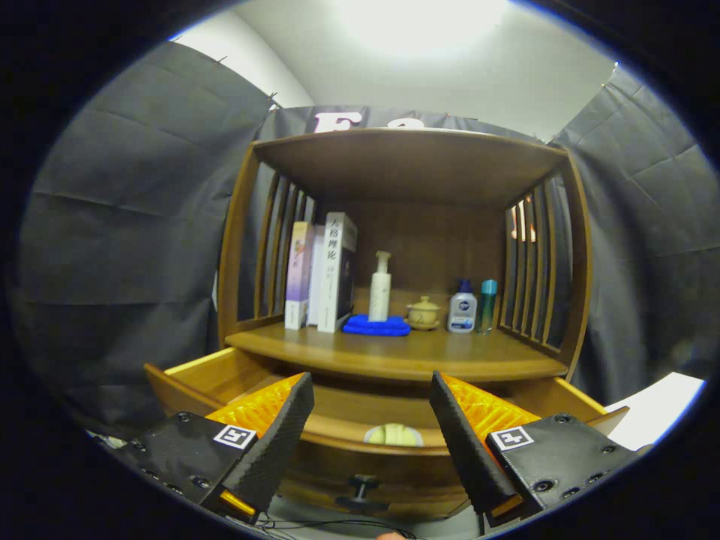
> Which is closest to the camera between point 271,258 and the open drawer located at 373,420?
the open drawer located at 373,420
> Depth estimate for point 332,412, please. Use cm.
It's about 31.6 centimetres away.
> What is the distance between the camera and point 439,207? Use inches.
Close to 25.0 inches.
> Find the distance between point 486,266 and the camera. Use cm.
That's 59.2 centimetres.
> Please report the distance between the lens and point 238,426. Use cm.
7.2 centimetres or so.
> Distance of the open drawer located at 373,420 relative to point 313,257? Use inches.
14.6 inches
